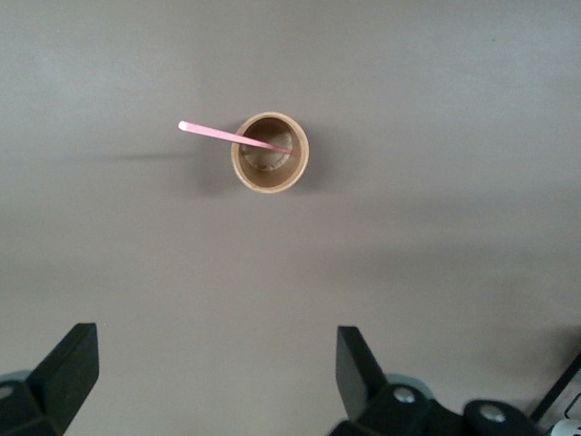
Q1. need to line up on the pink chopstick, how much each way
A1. Move 0mm to the right and 79mm up to align with the pink chopstick.

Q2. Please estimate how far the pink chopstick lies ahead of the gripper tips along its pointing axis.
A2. Roughly 270mm ahead of the tips.

